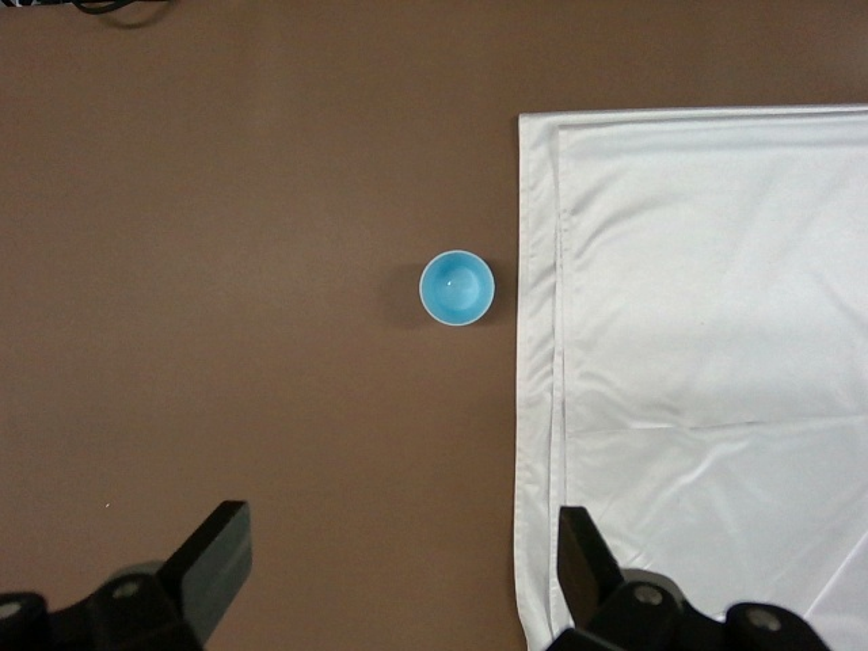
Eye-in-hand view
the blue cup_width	83 mm
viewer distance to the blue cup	615 mm
